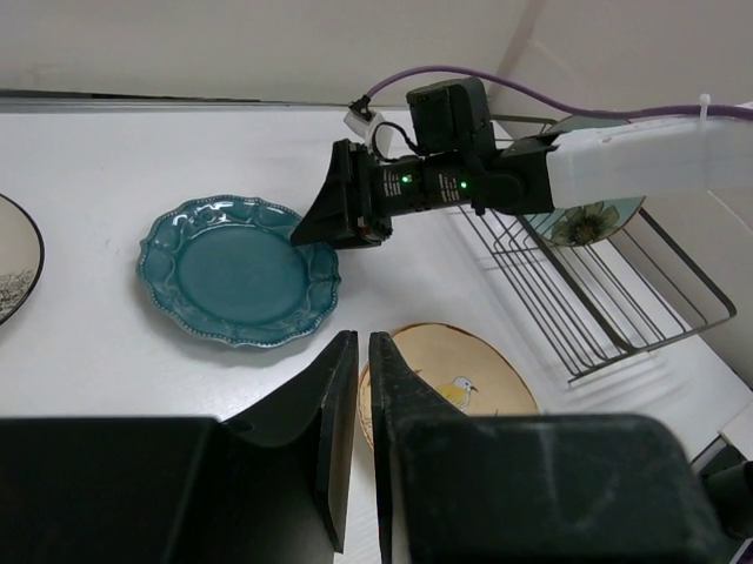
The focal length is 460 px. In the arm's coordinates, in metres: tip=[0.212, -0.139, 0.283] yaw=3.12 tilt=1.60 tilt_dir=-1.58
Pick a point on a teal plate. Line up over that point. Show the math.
Teal plate: pixel (220, 267)
Spot straight below the gripper: (256, 536)
Offset right in the picture ≈ -0.081 m
Offset up in the picture ≈ 0.249 m
Picture right, in the arm's axes = (cos(yaw), sin(yaw)) = (cos(3.12), sin(3.12)) = (-1.000, 0.022)
Picture up, in the arm's axes = (-sin(yaw), cos(yaw)) = (-0.022, -1.000)
Move = offset right × picture right + offset up × picture up = -0.081 × (-1.000, 0.022) + 0.249 × (-0.022, -1.000) = (0.076, -0.251) m
Goal = tip + move = (0.212, -0.139) + (0.076, -0.251) = (0.288, -0.390) m
Distance to move = √(0.076² + (-0.251)²) = 0.262 m
Lined up to begin with (within 0.02 m)? 0.262 ≥ 0.02, so no
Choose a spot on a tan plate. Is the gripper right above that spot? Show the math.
Tan plate: pixel (453, 361)
Spot straight below the gripper: (256, 536)
Offset right in the picture ≈ 0.180 m
Offset up in the picture ≈ 0.185 m
Picture right, in the arm's axes = (cos(yaw), sin(yaw)) = (cos(3.12), sin(3.12)) = (-1.000, 0.022)
Picture up, in the arm's axes = (-sin(yaw), cos(yaw)) = (-0.022, -1.000)
Move = offset right × picture right + offset up × picture up = 0.180 × (-1.000, 0.022) + 0.185 × (-0.022, -1.000) = (-0.184, -0.181) m
Goal = tip + move = (0.212, -0.139) + (-0.184, -0.181) = (0.028, -0.320) m
Distance to move = √((-0.184)² + (-0.181)²) = 0.258 m
Lined up (within 0.02 m)? 0.258 ≥ 0.02, so no
